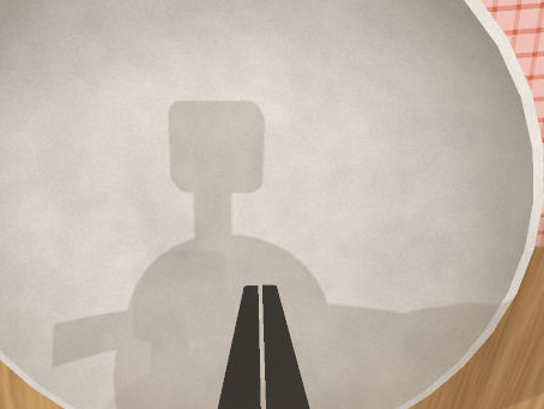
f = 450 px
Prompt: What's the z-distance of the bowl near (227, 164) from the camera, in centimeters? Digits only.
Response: 18.1

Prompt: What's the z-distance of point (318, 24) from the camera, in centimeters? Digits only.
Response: 15.0

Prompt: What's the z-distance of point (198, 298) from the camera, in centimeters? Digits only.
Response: 20.4

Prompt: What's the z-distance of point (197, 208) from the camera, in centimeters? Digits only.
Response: 18.8

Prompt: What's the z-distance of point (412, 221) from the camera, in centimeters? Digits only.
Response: 18.0

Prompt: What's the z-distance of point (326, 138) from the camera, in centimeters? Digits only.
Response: 17.7

